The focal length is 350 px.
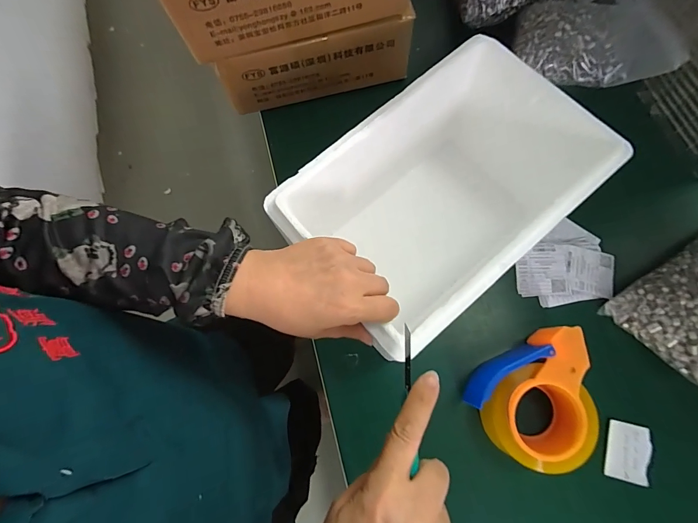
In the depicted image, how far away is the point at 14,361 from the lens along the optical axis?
173 millimetres

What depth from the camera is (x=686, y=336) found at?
1.257 ft

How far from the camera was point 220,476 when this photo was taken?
25.1 cm

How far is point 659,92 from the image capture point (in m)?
0.499

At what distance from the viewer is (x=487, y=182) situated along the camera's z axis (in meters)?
0.418

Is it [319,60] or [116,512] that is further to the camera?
[319,60]

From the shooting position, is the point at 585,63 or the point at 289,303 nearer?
the point at 289,303

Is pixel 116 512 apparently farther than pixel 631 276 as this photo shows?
No

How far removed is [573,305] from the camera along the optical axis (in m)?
0.442

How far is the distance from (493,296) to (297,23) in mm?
406

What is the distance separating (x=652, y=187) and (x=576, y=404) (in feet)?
1.063

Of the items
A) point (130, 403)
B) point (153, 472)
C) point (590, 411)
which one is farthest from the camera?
point (590, 411)

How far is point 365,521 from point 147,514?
4.44 inches

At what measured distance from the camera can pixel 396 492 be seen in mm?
188

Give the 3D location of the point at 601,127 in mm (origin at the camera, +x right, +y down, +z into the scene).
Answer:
(229, -121, 317)

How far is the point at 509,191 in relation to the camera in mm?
408

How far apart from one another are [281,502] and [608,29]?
74.3 cm

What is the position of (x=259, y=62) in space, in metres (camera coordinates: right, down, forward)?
(-0.115, -0.256, 0.450)

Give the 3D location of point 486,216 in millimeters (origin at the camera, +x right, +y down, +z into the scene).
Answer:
(167, -55, 425)

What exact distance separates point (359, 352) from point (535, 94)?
13.33 inches

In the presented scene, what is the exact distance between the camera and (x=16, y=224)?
8.62 inches

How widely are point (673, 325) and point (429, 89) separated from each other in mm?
376

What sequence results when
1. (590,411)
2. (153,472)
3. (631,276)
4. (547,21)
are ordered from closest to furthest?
(153,472), (590,411), (631,276), (547,21)
